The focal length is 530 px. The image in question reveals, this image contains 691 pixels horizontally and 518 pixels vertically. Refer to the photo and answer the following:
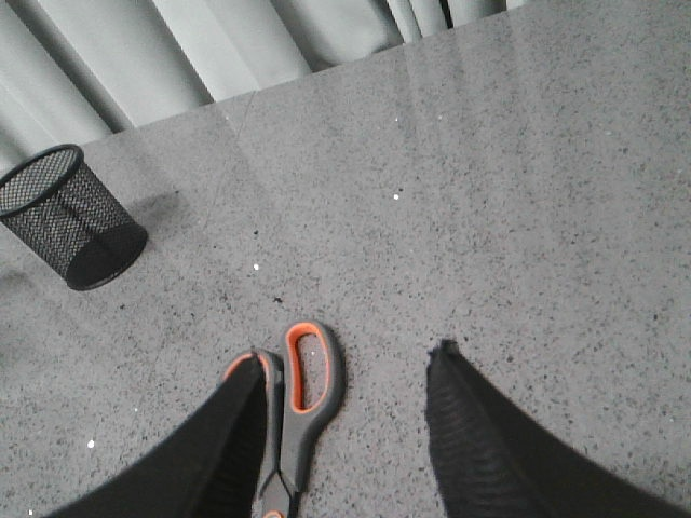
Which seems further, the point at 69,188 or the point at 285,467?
the point at 69,188

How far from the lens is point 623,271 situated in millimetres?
291

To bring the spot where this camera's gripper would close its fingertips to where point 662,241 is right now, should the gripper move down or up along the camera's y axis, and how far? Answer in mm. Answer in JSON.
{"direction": "up", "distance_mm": 36}

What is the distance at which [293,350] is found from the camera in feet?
1.08

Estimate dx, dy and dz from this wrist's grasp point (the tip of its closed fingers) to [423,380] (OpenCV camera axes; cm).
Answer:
(4.0, 4.0, 17.1)

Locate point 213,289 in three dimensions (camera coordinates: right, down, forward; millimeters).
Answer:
(-105, 32, 406)

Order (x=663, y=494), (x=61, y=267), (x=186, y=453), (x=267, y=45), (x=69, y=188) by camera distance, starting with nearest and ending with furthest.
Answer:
(x=186, y=453)
(x=663, y=494)
(x=69, y=188)
(x=61, y=267)
(x=267, y=45)

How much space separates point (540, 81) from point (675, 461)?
317mm

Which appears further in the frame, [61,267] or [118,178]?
[118,178]

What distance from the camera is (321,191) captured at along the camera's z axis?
1.460 feet

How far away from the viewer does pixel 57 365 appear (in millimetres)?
406

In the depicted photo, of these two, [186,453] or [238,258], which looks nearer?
[186,453]

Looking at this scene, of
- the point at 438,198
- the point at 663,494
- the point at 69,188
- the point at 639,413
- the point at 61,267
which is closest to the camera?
the point at 663,494

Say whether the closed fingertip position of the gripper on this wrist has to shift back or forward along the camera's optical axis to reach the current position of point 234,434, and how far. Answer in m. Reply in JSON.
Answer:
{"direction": "back", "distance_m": 0.035}

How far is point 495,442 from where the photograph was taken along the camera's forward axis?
0.249 ft

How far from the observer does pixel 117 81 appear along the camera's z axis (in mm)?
644

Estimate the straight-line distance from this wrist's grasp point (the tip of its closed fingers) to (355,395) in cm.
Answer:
18.7

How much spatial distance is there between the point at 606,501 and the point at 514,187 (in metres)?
0.32

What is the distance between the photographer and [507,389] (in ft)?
0.88

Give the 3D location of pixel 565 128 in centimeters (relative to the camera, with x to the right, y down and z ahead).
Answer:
(15.7, -8.7, 38.9)

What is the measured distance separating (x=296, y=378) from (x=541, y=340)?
13.8cm

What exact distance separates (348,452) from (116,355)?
0.682 ft

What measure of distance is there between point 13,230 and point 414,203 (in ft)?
1.04

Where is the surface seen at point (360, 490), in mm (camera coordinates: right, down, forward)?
(5, 118, 259)

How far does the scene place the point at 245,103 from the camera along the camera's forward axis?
0.62 metres

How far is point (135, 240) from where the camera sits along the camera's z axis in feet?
1.57

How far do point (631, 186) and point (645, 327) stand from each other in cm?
10.5
